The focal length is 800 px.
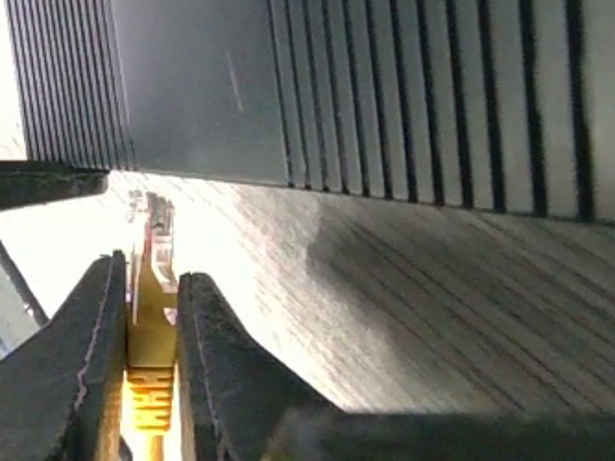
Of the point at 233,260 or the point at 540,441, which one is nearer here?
the point at 540,441

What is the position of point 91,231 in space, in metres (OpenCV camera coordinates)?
(-0.067, 0.000, 0.239)

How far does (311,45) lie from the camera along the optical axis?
7.7 centimetres

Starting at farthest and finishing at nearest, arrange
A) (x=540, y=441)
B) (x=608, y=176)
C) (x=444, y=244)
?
1. (x=444, y=244)
2. (x=608, y=176)
3. (x=540, y=441)

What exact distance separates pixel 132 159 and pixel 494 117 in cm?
6.3

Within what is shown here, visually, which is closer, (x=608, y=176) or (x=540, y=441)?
(x=540, y=441)

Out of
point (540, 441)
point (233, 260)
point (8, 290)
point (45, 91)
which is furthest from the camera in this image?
point (8, 290)

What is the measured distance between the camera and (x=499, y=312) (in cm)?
11.0

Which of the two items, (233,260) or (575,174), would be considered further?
(233,260)

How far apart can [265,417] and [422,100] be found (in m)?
0.034

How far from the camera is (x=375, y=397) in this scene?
13.8 centimetres

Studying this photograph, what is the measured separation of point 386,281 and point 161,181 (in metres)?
0.076

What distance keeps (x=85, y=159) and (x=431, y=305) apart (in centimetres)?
5.8

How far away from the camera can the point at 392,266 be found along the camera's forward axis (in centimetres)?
12.5

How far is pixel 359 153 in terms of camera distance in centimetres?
7.5

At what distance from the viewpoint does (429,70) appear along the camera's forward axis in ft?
0.219

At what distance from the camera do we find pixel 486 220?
0.348ft

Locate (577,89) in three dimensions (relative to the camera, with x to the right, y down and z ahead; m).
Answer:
(0.018, -0.010, 0.057)

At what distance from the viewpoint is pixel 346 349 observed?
0.464ft

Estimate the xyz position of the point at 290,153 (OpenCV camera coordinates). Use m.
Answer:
(-0.002, -0.008, 0.084)

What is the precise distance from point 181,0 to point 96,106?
0.032m

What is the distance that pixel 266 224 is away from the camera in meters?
0.151

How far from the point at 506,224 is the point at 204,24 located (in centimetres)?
4.5
